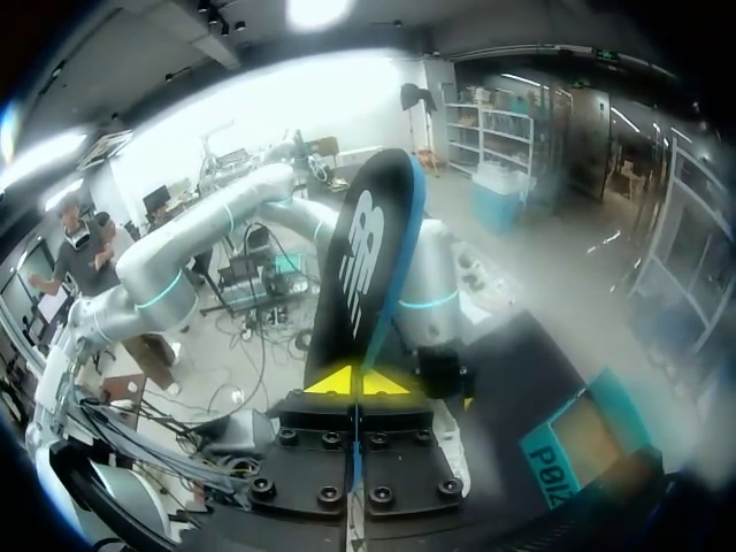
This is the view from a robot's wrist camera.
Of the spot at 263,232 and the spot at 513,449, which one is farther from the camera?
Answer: The spot at 263,232
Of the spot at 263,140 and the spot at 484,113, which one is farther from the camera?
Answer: The spot at 263,140
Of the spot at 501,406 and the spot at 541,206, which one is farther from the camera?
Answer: The spot at 541,206
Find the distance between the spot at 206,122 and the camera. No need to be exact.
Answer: About 10 ft
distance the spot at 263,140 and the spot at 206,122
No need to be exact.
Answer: About 4 ft
